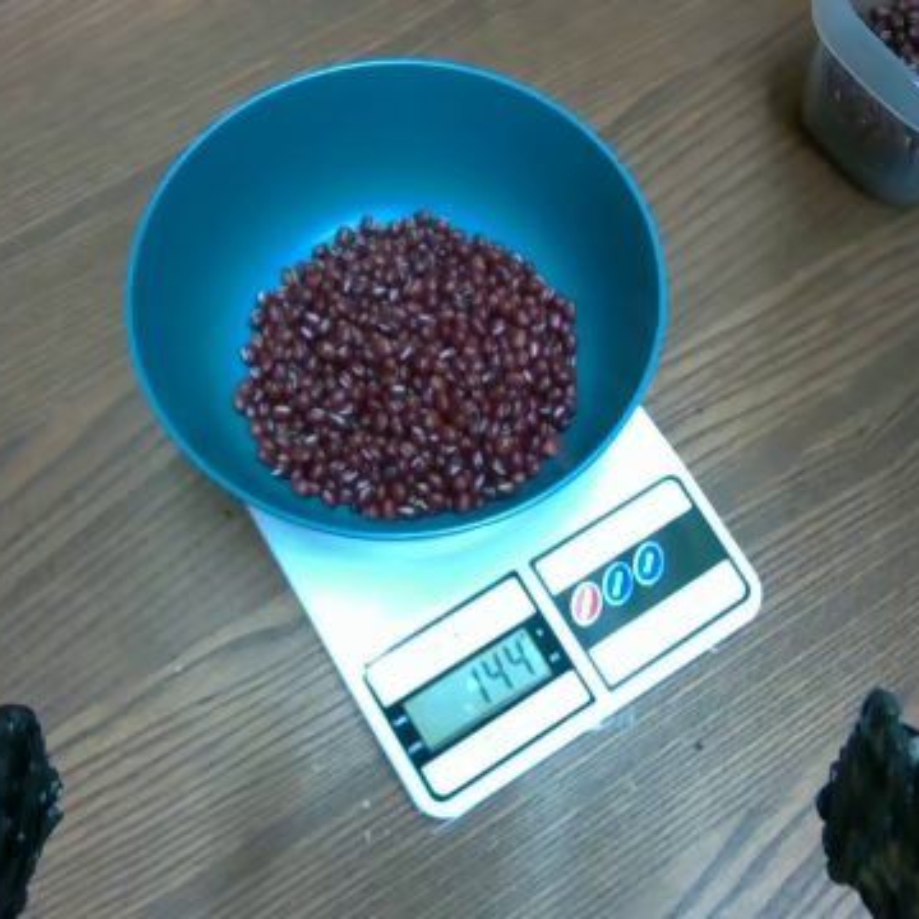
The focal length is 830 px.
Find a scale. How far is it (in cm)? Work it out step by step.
Location: (501, 629)
Edges: (341, 672), (690, 475)
Size in the image = √((690 - 341)² + (672 - 475)²) = 401 px
Actual size ≈ 15.4 cm
Depth = focal length × actual size / size in the image = 830 × 15.4 / 401 = 31.9 cm
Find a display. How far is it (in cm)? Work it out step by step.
Location: (473, 690)
Edges: (418, 727), (537, 648)
Size in the image = √((537 - 418)² + (727 - 648)²) = 143 px
Actual size ≈ 5.2 cm
Depth = focal length × actual size / size in the image = 830 × 5.2 / 143 = 30.2 cm
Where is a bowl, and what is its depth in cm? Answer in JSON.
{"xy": [384, 139], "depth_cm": 30.9}
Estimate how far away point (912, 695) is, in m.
0.32
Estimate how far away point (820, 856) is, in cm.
30.1
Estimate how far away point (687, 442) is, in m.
0.35
